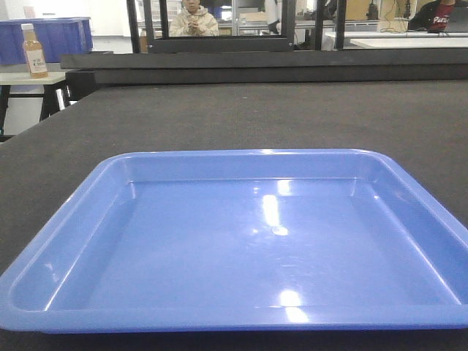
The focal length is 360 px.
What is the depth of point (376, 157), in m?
0.412
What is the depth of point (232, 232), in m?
0.331
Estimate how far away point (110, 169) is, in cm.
40.7
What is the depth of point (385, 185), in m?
0.377
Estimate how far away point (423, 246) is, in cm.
29.6
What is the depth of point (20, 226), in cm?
35.2
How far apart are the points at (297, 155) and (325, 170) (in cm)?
3.6
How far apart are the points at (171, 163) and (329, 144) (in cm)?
25.2
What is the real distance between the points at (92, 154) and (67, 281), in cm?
29.4
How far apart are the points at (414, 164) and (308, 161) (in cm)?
15.6
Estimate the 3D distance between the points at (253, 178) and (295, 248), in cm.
14.0
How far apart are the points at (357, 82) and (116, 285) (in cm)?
87.3
